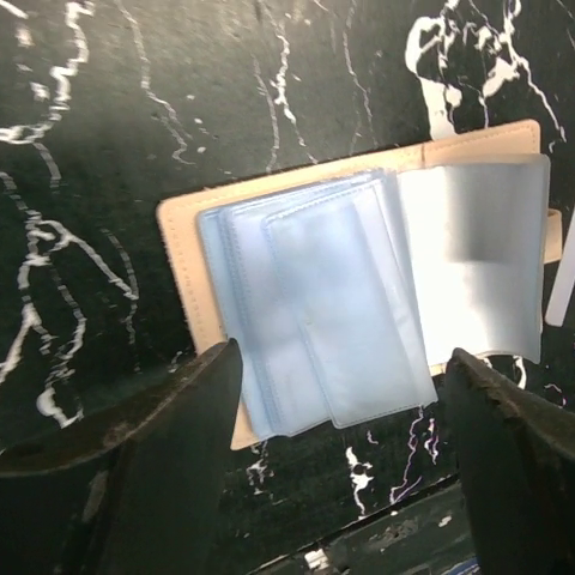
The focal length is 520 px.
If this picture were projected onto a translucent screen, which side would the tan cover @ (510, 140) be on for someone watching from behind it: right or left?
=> left
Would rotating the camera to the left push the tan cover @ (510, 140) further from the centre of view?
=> yes
